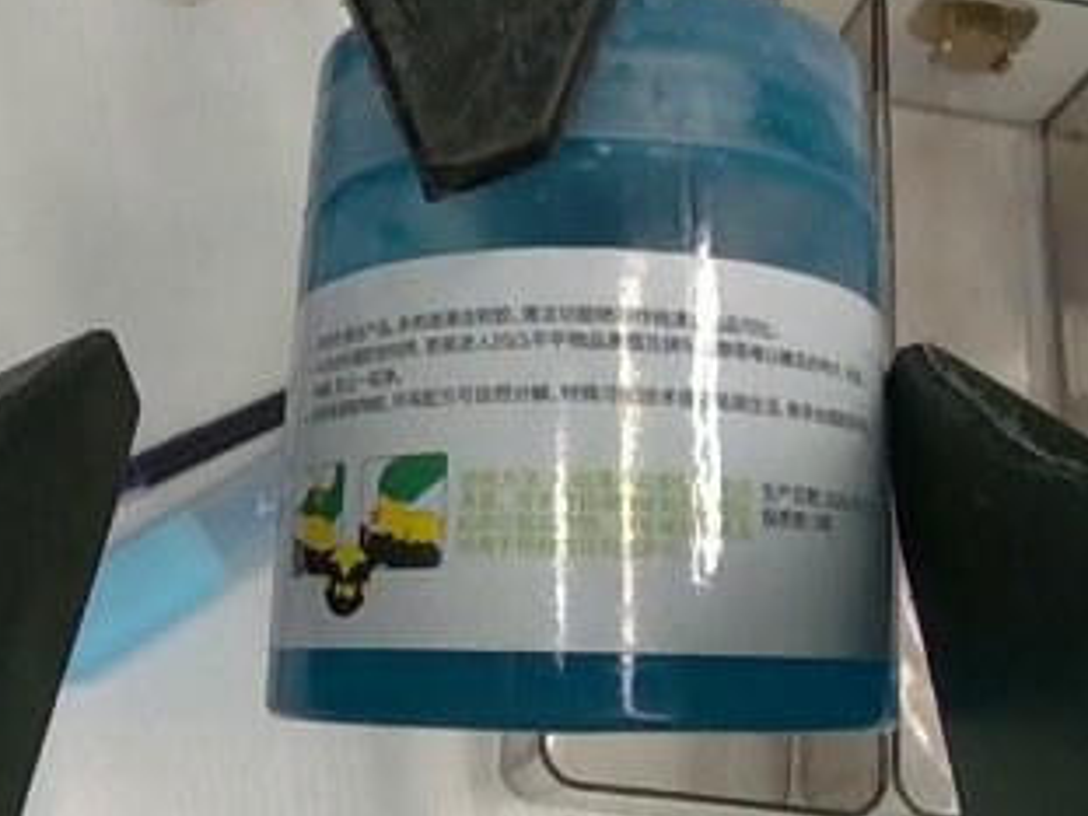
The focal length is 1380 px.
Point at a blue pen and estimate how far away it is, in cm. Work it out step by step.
Position in the image: (183, 562)
Opposite edges: (150, 524), (202, 603)
Size in the image = √((202 − 150)² + (603 − 524)²) = 95 px
Physical size ≈ 2.3 cm
Distance = focal length × physical size / size in the image = 1380 × 2.3 / 95 = 33.4 cm
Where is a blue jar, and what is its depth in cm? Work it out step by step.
Position in the image: (585, 464)
Opposite edges: (580, 92), (580, 730)
Size in the image = 730 − 92 = 638 px
Physical size ≈ 5.5 cm
Distance = focal length × physical size / size in the image = 1380 × 5.5 / 638 = 11.9 cm
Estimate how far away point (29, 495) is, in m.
0.126
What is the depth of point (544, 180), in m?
0.124
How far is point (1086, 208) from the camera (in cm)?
41.8
